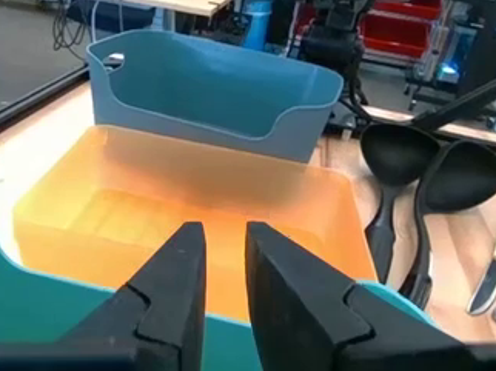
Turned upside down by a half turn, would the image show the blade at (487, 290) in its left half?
Yes.
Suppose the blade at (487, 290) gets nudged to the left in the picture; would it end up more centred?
Yes.
